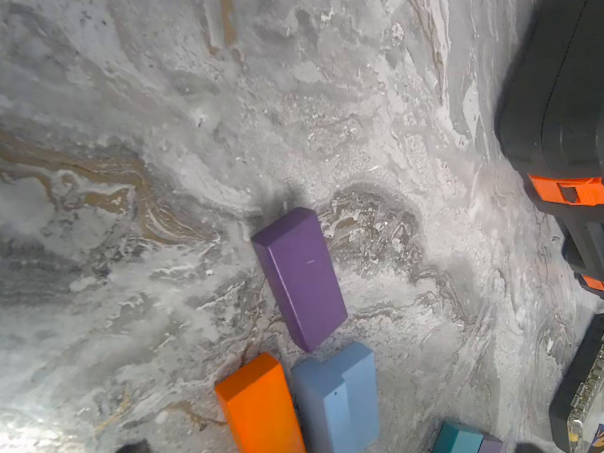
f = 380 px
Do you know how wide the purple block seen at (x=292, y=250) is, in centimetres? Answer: The estimated width of the purple block seen at (x=292, y=250) is 3.1 cm.
